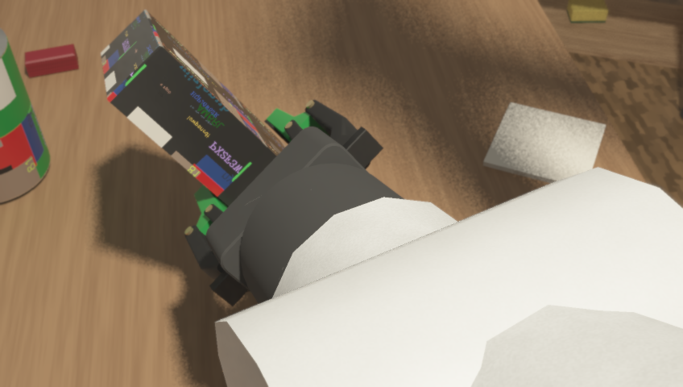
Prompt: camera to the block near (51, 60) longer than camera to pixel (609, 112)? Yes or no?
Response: no

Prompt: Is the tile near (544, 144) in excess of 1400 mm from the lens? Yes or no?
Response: no

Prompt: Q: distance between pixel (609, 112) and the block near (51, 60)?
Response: 1428 mm

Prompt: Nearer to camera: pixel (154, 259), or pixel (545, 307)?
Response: pixel (545, 307)

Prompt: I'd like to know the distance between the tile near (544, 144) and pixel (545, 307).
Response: 427 mm

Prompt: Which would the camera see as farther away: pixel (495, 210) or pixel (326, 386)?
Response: pixel (495, 210)

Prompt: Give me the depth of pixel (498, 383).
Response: 171 mm

